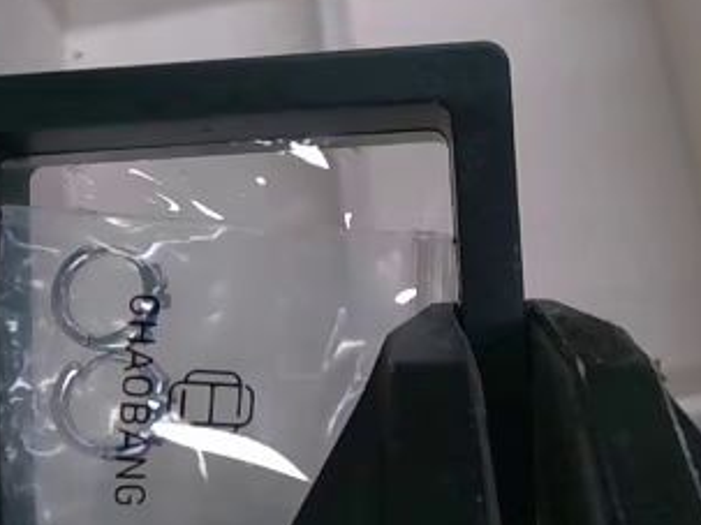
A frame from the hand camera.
**Question:** Depth reading at point (452, 79)?
**Answer:** Close to 101 millimeters.

**Question:** What's nearer the camera in this picture, point (674, 135) or point (241, 500)?
**Answer:** Point (241, 500) is the nearer one.

**Question:** Find the depth of point (318, 283).
**Answer:** The depth is 104 millimeters.

**Question:** Using depth, how far is point (674, 135) from point (452, 79)?
**Answer:** I get 131 millimeters.

**Question:** Report the depth value at point (248, 315).
**Answer:** Its depth is about 106 millimeters.

